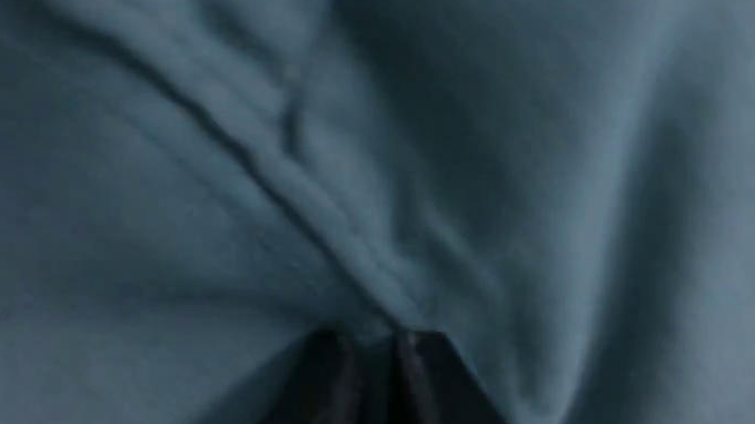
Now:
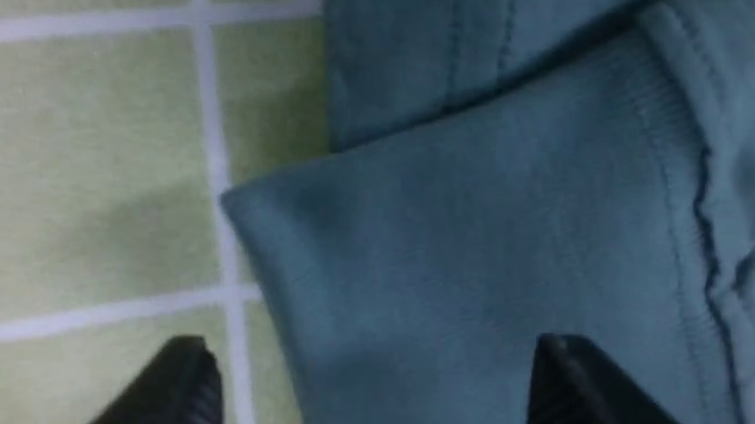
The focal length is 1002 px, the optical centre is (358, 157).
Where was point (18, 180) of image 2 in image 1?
out of view
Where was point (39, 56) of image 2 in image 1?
out of view
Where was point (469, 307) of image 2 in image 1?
out of view
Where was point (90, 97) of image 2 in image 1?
out of view
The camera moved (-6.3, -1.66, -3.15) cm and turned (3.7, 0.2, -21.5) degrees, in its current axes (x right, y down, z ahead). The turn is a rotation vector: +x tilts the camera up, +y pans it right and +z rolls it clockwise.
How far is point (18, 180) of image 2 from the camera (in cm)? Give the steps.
Same point in image 1: out of view, so can't triangulate
Estimated depth: about 12.9 cm
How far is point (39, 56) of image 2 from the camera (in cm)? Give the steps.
Same point in image 1: out of view, so can't triangulate
Estimated depth: about 12.5 cm
